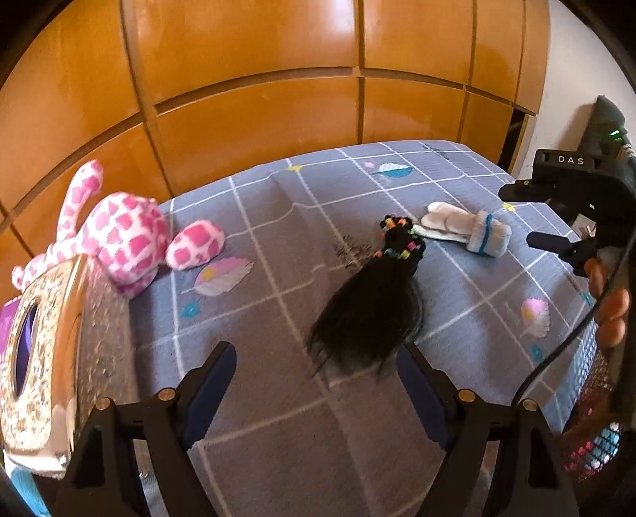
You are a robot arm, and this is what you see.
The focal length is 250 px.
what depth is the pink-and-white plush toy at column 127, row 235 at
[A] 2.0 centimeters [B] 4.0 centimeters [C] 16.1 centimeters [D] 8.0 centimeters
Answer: [C]
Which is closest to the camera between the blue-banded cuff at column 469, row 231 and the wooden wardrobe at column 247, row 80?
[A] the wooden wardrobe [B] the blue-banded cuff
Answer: [B]
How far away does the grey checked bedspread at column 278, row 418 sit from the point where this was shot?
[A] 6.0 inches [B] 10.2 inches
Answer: [A]
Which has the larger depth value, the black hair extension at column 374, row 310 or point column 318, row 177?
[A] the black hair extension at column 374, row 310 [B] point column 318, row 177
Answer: [B]
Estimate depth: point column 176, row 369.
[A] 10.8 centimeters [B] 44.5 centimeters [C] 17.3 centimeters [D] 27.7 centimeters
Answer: [C]
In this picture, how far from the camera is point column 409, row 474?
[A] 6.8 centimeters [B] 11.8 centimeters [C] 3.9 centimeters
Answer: [B]
